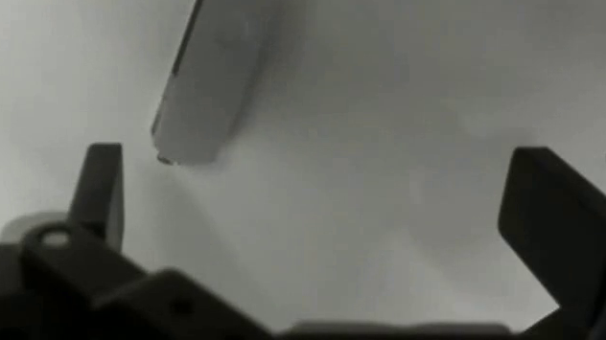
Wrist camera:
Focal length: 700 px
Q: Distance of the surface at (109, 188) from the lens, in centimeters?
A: Approx. 13.0 cm
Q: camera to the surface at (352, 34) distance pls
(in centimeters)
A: Approx. 18.1 cm
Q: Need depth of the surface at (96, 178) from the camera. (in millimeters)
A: Approx. 132 mm
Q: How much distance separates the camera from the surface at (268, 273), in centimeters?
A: Approx. 20.9 cm
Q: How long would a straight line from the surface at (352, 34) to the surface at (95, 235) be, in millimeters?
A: Approx. 91 mm
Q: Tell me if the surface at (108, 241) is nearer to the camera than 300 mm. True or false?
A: True
